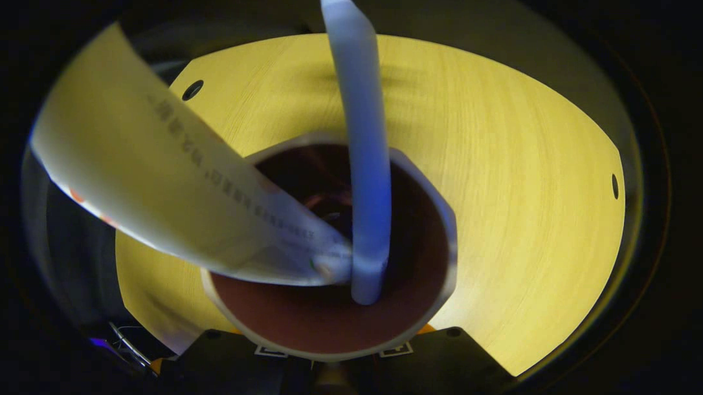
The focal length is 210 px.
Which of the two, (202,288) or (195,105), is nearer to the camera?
(202,288)

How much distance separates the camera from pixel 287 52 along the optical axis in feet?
0.77

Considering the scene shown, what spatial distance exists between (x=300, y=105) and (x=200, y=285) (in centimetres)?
29.2

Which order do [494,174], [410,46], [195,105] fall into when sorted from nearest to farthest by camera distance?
[494,174], [410,46], [195,105]

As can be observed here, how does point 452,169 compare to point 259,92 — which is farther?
point 259,92

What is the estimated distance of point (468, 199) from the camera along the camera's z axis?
0.18 m

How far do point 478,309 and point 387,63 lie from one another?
34.5 cm

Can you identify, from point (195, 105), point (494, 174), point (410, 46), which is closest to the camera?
point (494, 174)

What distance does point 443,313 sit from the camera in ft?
0.55

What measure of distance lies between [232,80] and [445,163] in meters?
0.33

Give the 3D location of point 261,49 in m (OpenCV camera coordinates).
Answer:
(-0.145, -0.291, 0.243)

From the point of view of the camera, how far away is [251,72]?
235 mm

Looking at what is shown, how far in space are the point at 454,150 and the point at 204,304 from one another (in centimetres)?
37.2

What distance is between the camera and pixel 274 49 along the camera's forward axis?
239 mm

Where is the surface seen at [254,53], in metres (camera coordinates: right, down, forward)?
(-0.159, -0.285, 0.244)

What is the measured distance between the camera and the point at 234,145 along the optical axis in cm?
21.8

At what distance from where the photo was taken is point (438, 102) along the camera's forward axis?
0.645 ft

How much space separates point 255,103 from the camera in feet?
0.73

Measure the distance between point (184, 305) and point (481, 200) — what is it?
0.42 meters

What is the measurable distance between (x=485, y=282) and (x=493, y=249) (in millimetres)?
40

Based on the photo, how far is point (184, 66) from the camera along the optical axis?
0.28m

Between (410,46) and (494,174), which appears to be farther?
(410,46)

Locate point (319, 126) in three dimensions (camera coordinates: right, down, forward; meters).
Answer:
(-0.033, -0.086, 0.208)
